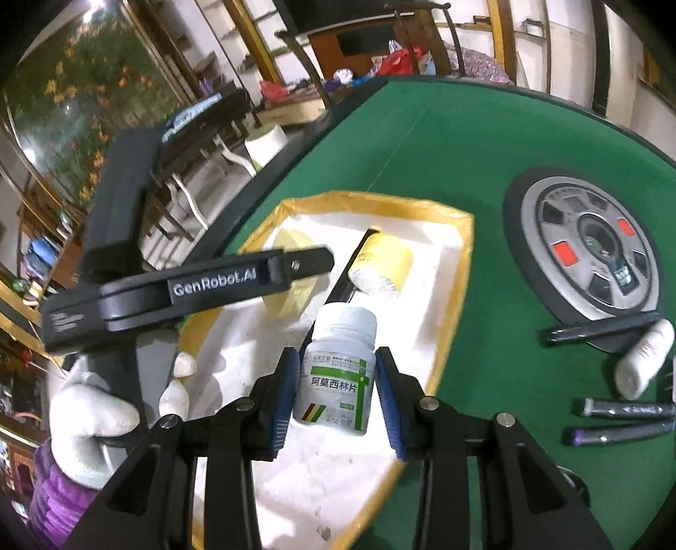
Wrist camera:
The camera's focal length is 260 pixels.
How far back from the lens is pixel (368,134)?

34.4 cm

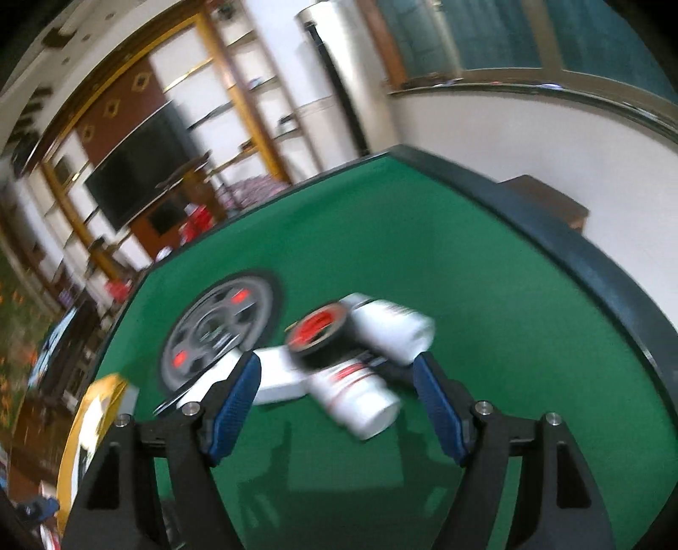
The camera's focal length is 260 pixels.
How far back from the lens is pixel (284,83)?

152.5 cm

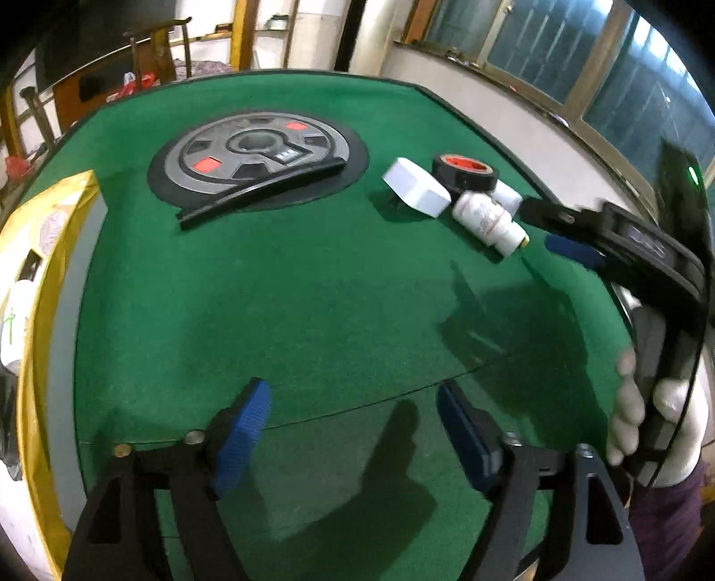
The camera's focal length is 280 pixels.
How far back from the lens is pixel (519,444)?

6.7 cm

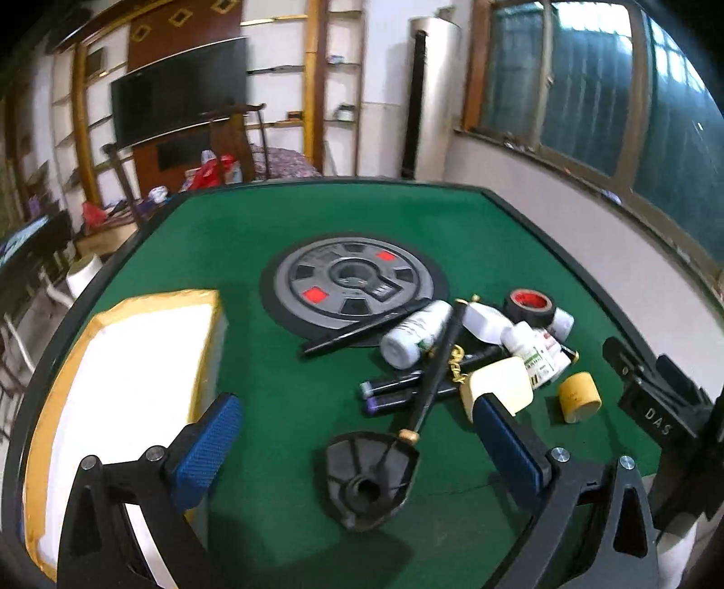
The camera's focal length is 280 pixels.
How far back from the lens is pixel (314,108)?

163.0 cm

